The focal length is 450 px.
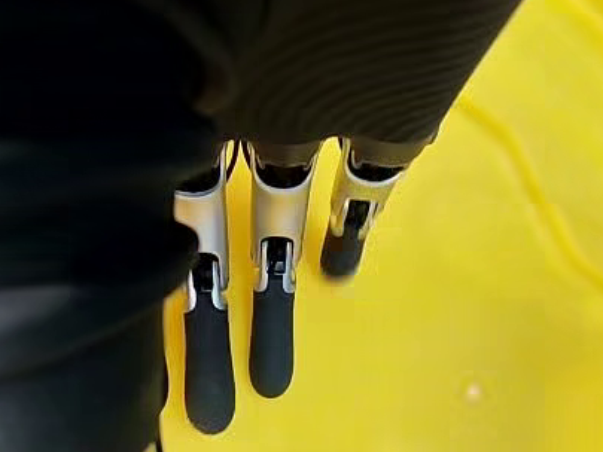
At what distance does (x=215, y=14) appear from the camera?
5.3 centimetres

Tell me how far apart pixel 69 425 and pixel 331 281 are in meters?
0.128

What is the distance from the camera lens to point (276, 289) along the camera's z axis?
0.146 m

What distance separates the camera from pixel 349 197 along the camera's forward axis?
0.460ft

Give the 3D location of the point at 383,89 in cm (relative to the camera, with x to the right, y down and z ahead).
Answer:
(1.2, -2.1, 7.7)

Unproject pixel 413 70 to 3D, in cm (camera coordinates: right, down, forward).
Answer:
(1.6, -2.3, 7.4)

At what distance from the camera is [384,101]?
0.081 m

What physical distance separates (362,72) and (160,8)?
0.109ft

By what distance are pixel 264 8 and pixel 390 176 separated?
0.078m

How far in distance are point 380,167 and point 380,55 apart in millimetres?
52

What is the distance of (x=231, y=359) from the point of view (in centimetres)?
13.7

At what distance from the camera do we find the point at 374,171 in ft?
0.413

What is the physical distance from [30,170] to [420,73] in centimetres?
5.8

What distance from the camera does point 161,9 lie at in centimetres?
4.8

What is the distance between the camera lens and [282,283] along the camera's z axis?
5.75 inches

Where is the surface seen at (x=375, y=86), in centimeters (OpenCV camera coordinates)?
(1.1, -2.1, 7.6)

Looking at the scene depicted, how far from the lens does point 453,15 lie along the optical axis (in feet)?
0.213
